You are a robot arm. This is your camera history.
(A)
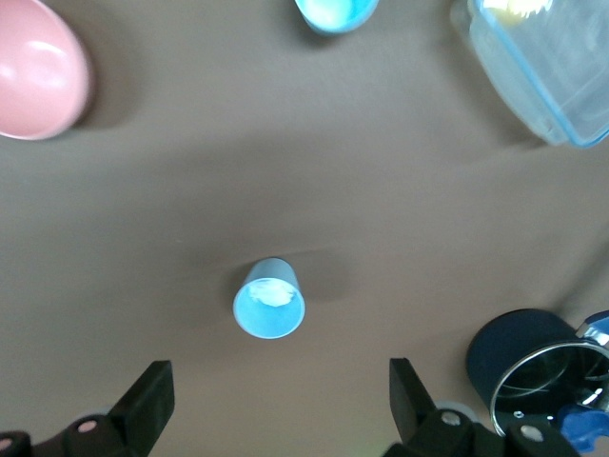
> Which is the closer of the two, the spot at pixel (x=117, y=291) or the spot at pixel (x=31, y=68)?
The spot at pixel (x=31, y=68).
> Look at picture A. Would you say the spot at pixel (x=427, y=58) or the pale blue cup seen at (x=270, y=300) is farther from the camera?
The pale blue cup seen at (x=270, y=300).
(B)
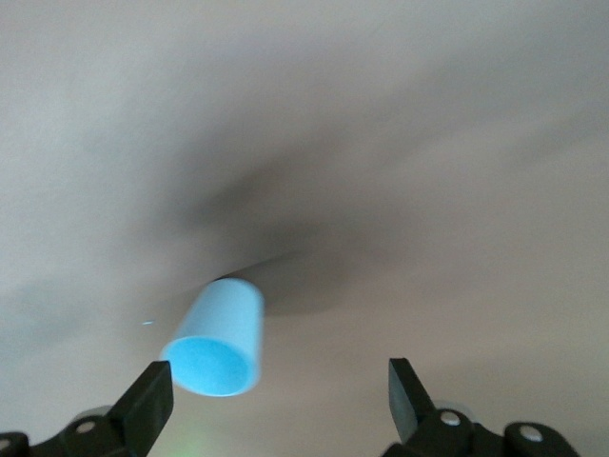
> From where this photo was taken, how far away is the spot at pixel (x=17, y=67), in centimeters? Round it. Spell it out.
Twenty-six centimetres.
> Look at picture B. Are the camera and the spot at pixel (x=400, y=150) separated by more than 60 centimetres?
Nope.
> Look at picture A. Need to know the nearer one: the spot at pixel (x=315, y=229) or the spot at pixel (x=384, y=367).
The spot at pixel (x=315, y=229).
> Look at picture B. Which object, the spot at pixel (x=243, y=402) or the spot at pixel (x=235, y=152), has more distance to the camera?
The spot at pixel (x=243, y=402).
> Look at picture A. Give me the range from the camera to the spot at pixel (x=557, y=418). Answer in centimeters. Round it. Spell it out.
Forty-four centimetres.
